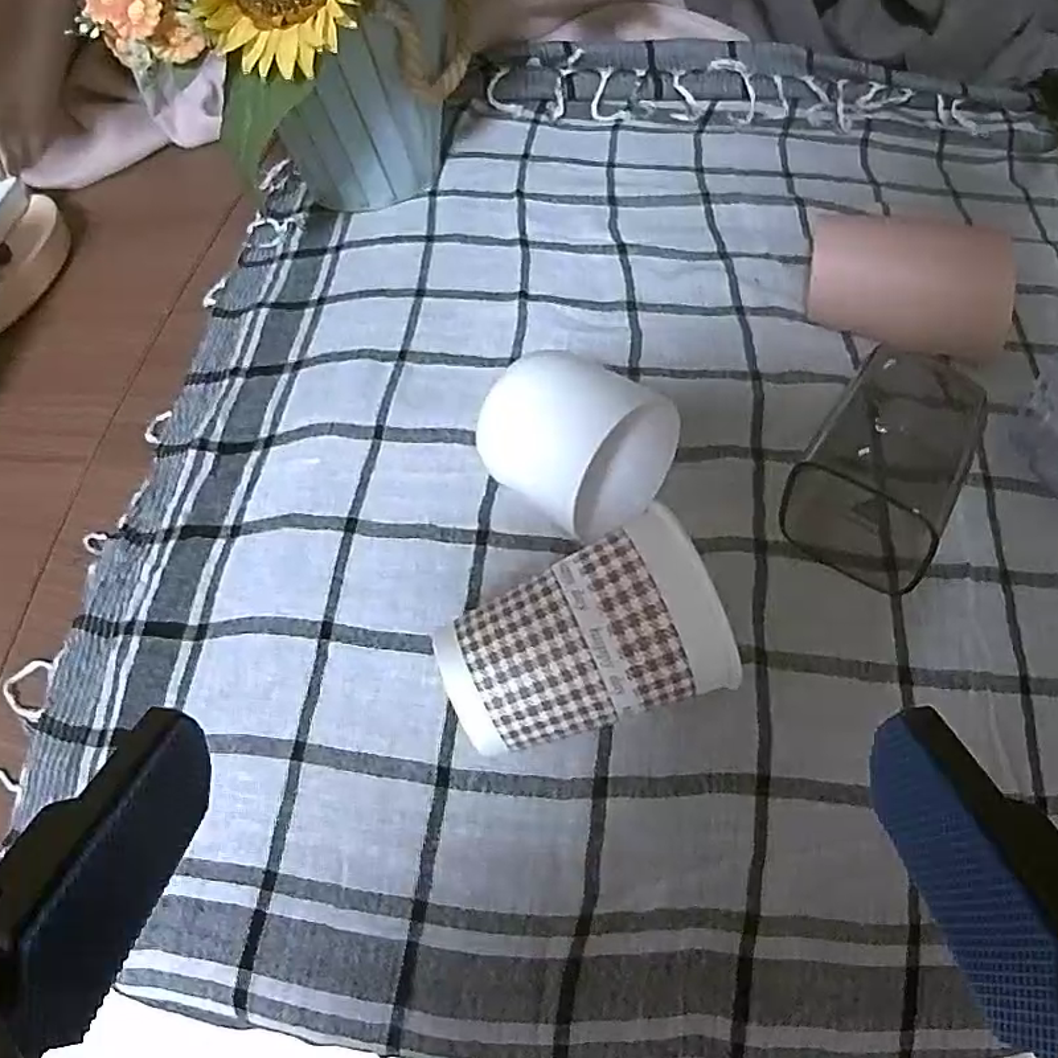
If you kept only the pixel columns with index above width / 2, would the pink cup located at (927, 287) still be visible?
yes
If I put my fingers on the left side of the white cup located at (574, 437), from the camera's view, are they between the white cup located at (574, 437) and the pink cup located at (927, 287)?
no
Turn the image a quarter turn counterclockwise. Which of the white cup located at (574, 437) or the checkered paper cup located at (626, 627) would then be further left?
the white cup
